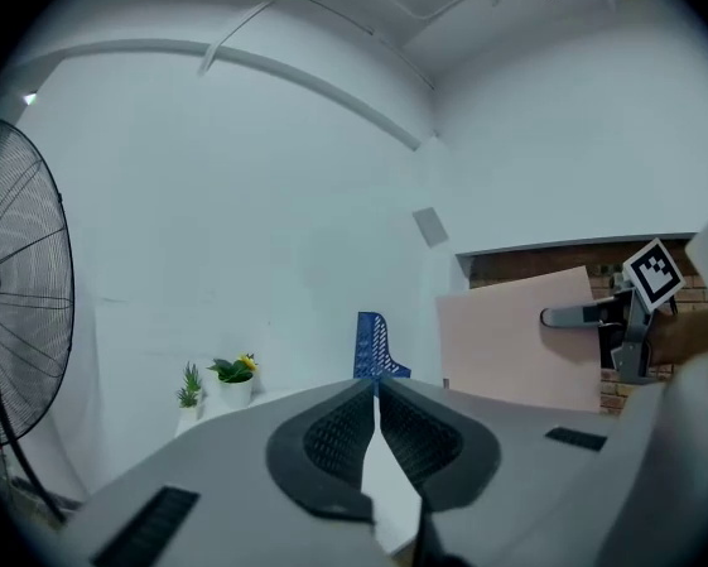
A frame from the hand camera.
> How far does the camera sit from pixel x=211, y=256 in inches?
Close to 21.3 in.
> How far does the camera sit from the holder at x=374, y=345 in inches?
Close to 30.3 in.
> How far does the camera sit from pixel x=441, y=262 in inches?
Close to 40.3 in.
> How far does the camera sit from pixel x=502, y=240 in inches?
Close to 31.2 in.
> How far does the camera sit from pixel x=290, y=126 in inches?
Close to 26.5 in.
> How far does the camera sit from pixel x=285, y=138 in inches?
Close to 26.2 in.
